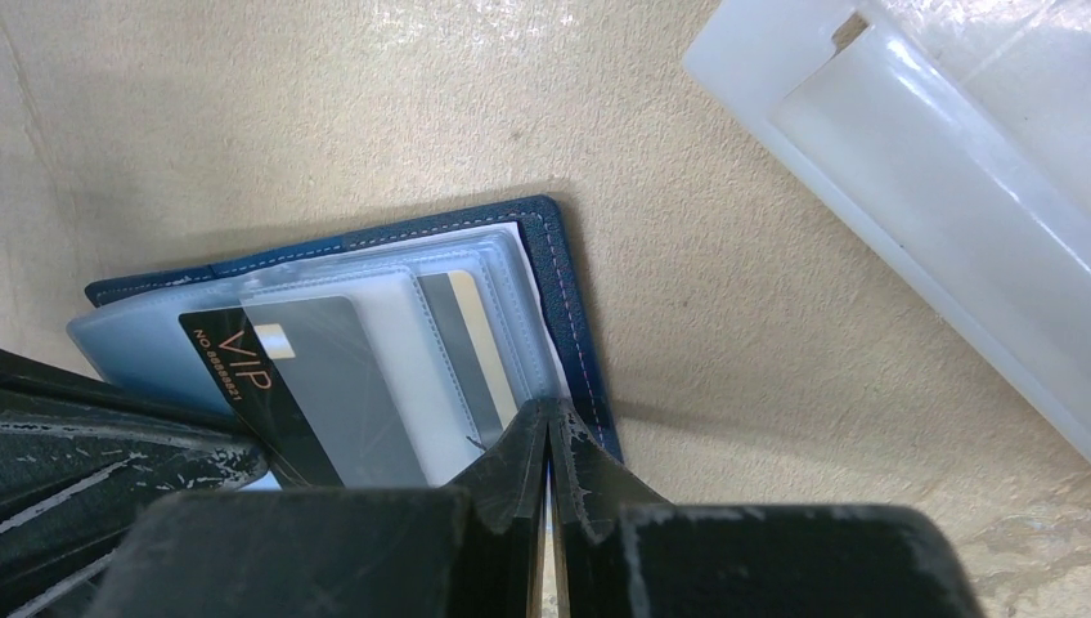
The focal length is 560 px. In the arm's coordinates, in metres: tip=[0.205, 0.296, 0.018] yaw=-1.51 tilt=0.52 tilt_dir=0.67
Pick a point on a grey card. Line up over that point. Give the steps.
Grey card: pixel (322, 379)
Where the gripper would land: (560, 396)
Gap right in the picture ~ -0.065 m
Gap up in the picture ~ 0.004 m
Picture right, in the arm's axes = (cos(yaw), sin(yaw)) = (cos(-1.51), sin(-1.51)) = (0.061, -0.998)
Picture up, in the arm's axes = (-sin(yaw), cos(yaw)) = (0.998, 0.061)
Move = gap right * picture right + gap up * picture up = -0.065 * (0.061, -0.998) + 0.004 * (0.998, 0.061) = (0.000, 0.065) m
New position = tip + move = (0.205, 0.296) + (0.000, 0.065) = (0.205, 0.361) m
Length of the move = sqrt(0.000**2 + 0.065**2) = 0.065 m
Already lined up (within 0.02 m)? 0.065 >= 0.02, so no
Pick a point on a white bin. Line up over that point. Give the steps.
White bin: pixel (901, 193)
Where the gripper would land: (560, 396)
Gap right in the picture ~ 0.063 m
Gap up in the picture ~ 0.067 m
Picture right, in the arm's axes = (cos(yaw), sin(yaw)) = (cos(-1.51), sin(-1.51)) = (0.061, -0.998)
Picture up, in the arm's axes = (-sin(yaw), cos(yaw)) = (0.998, 0.061)
Move = gap right * picture right + gap up * picture up = 0.063 * (0.061, -0.998) + 0.067 * (0.998, 0.061) = (0.071, -0.059) m
New position = tip + move = (0.205, 0.296) + (0.071, -0.059) = (0.276, 0.237) m
Length of the move = sqrt(0.071**2 + (-0.059)**2) = 0.092 m
Already lined up (within 0.02 m)? 0.092 >= 0.02, so no
